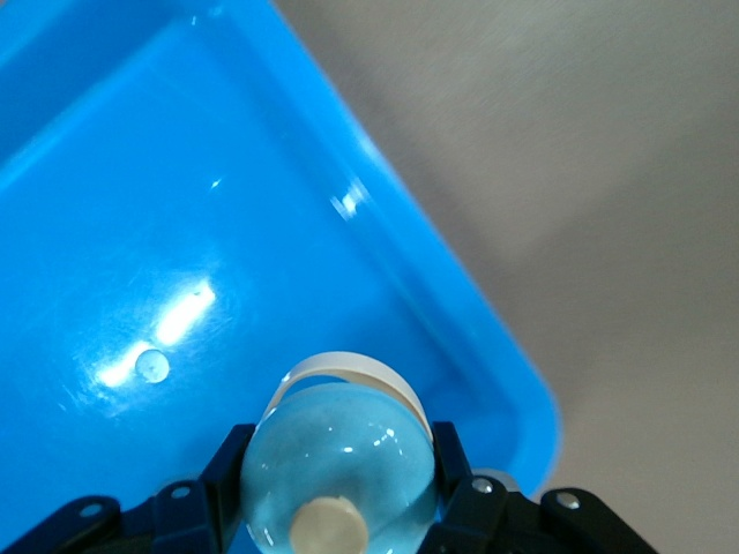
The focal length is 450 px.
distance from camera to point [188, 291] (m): 0.200
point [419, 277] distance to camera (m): 0.170
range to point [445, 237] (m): 0.197
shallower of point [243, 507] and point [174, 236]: point [243, 507]
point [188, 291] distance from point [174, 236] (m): 0.025
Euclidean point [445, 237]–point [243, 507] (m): 0.129
